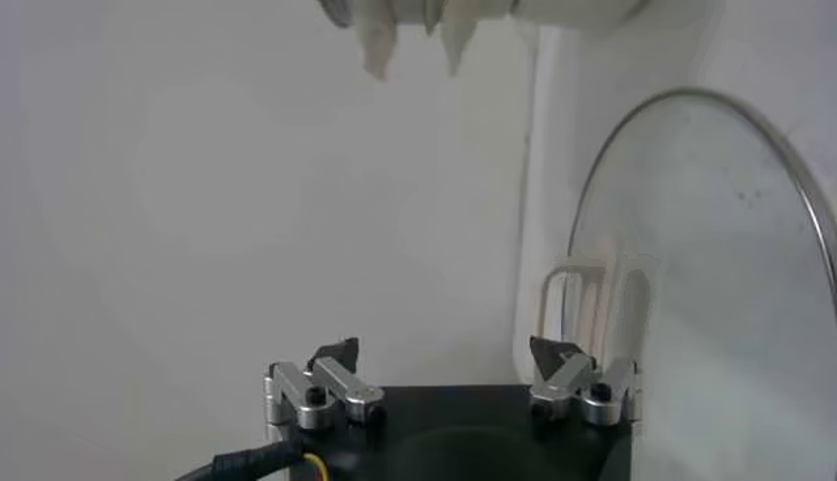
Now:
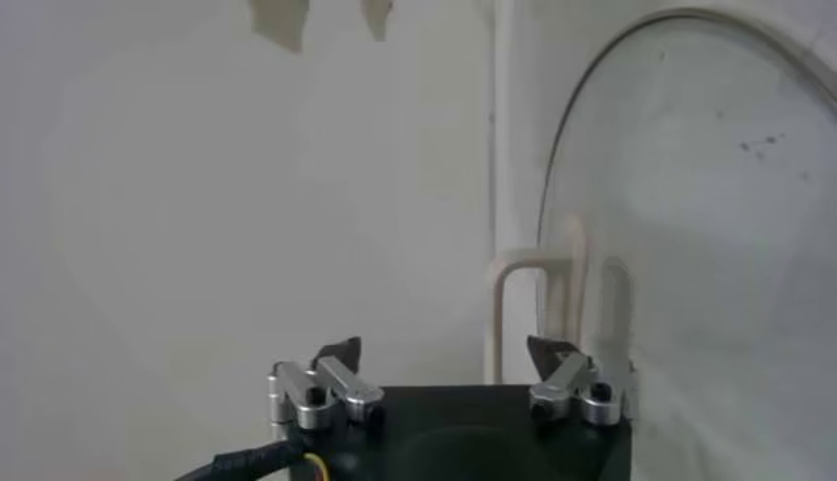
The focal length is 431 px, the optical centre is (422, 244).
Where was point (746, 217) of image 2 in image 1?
[738, 245]
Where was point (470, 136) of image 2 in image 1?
[506, 155]
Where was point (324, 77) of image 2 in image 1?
[379, 95]
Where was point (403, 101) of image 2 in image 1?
[448, 120]
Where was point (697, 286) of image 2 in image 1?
[702, 294]
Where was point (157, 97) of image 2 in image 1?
[229, 103]
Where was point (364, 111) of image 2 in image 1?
[412, 127]
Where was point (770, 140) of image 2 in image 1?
[758, 194]
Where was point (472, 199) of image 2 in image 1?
[504, 212]
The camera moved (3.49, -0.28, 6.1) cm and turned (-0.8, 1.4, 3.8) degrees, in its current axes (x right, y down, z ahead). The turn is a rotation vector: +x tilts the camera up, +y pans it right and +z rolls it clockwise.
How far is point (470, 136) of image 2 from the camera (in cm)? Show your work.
Same point in image 1: (506, 155)
Lens distortion: small
Corrected for the turn = (506, 155) rotated by (0.8, -1.4, -3.8) degrees = (489, 144)
Parallax in x = 489 - 470 = 19 px
Pixels from centre = 489 - 422 = 67 px
Depth = (focal length · move right - pixels from centre · move ahead) / parallax = (431 · 3.49 - 67 · 6.1) / 19 = (1504.19 - 408.7) / 19 = 1095.49 / 19 = 57.7 cm
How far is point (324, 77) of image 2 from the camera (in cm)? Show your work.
Same point in image 1: (379, 95)
Lens distortion: small
Corrected for the turn = (379, 95) rotated by (0.8, -1.4, -3.8) degrees = (358, 91)
Parallax in x = 358 - 324 = 34 px
Pixels from centre = 358 - 422 = -64 px
Depth = (focal length · move right - pixels from centre · move ahead) / parallax = (431 · 3.49 - (-64) · 6.1) / 34 = (1504.19 - (-390.4)) / 34 = 1894.59 / 34 = 55.7 cm
